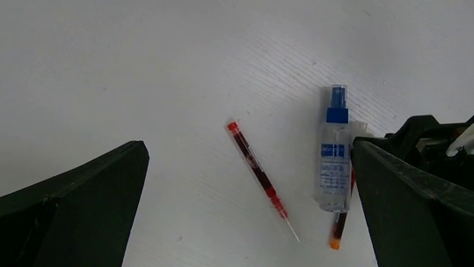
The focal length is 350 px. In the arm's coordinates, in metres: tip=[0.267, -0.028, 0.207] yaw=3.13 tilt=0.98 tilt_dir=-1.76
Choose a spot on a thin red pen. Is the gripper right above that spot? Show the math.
Thin red pen: pixel (234, 128)
Where the gripper would land: (204, 139)
Error right in the picture: about 0.028 m
Error up in the picture: about 0.011 m
Picture right, in the arm's axes = (cos(yaw), sin(yaw)) = (cos(3.13), sin(3.13)) = (-1.000, 0.012)
Picture up, in the arm's axes = (-sin(yaw), cos(yaw)) = (-0.012, -1.000)
Move = error right * picture right + error up * picture up = 0.028 * (-1.000, 0.012) + 0.011 * (-0.012, -1.000) = (-0.028, -0.011) m
Goal = tip + move = (0.267, -0.028) + (-0.028, -0.011) = (0.239, -0.039) m
Length of the move = sqrt((-0.028)^2 + (-0.011)^2) = 0.030 m
Lined up (within 0.02 m)? 0.030 >= 0.02, so no
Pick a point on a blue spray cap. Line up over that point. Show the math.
Blue spray cap: pixel (337, 112)
Where the gripper would land: (204, 139)
Error right in the picture: about 0.132 m
Error up in the picture: about 0.028 m
Picture right, in the arm's axes = (cos(yaw), sin(yaw)) = (cos(3.13), sin(3.13)) = (-1.000, 0.012)
Picture up, in the arm's axes = (-sin(yaw), cos(yaw)) = (-0.012, -1.000)
Move = error right * picture right + error up * picture up = 0.132 * (-1.000, 0.012) + 0.028 * (-0.012, -1.000) = (-0.132, -0.026) m
Goal = tip + move = (0.267, -0.028) + (-0.132, -0.026) = (0.135, -0.054) m
Length of the move = sqrt((-0.132)^2 + (-0.026)^2) = 0.135 m
Lined up already (within 0.02 m)? 0.135 >= 0.02, so no
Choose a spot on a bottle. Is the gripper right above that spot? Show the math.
Bottle: pixel (333, 181)
Where the gripper would land: (204, 139)
Error right in the picture: about 0.130 m
Error up in the picture: about -0.044 m
Picture right, in the arm's axes = (cos(yaw), sin(yaw)) = (cos(3.13), sin(3.13)) = (-1.000, 0.012)
Picture up, in the arm's axes = (-sin(yaw), cos(yaw)) = (-0.012, -1.000)
Move = error right * picture right + error up * picture up = 0.130 * (-1.000, 0.012) + (-0.044) * (-0.012, -1.000) = (-0.129, 0.046) m
Goal = tip + move = (0.267, -0.028) + (-0.129, 0.046) = (0.138, 0.018) m
Length of the move = sqrt((-0.129)^2 + 0.046^2) = 0.137 m
Lined up (within 0.02 m)? 0.137 >= 0.02, so no
